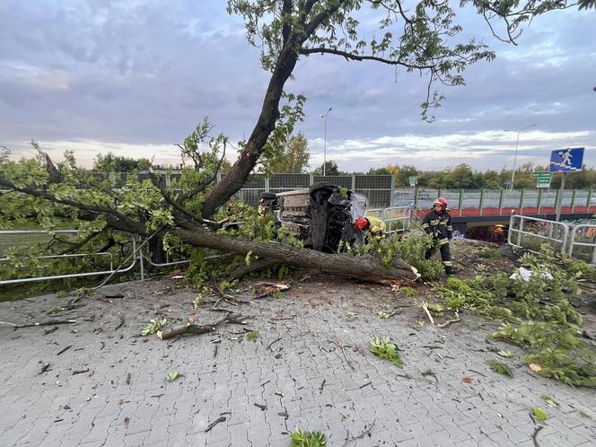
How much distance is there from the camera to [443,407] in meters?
2.20

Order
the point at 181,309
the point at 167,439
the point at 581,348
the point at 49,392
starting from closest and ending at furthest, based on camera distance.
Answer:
the point at 167,439, the point at 49,392, the point at 581,348, the point at 181,309

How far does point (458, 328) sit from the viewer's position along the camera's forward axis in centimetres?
349

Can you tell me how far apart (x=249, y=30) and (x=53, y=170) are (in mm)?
4617

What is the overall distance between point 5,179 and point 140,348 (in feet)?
8.15

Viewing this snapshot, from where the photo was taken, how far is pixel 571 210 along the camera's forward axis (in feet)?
75.9

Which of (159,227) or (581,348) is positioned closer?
(581,348)

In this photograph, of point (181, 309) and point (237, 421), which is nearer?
point (237, 421)

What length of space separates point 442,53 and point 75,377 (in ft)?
26.5

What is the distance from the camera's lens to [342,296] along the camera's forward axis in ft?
14.7

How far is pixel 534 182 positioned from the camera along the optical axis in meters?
46.0

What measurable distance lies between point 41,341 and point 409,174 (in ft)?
182

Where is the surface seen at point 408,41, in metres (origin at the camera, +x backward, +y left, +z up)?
(-6.34, -2.42, 3.97)

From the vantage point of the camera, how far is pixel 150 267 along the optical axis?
18.0 ft

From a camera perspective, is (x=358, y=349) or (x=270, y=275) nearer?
(x=358, y=349)

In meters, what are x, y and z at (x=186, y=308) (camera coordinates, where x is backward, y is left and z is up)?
(-3.92, 1.51, -1.15)

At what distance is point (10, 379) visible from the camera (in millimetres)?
2475

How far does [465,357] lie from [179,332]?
298cm

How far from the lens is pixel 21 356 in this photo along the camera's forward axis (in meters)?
2.80

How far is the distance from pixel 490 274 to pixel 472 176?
49.7 meters

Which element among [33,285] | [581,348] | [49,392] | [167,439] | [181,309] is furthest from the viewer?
[33,285]

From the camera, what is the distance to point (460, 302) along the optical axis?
4086mm

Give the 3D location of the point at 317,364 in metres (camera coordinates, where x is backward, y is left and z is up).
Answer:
(-2.70, -0.18, -1.32)
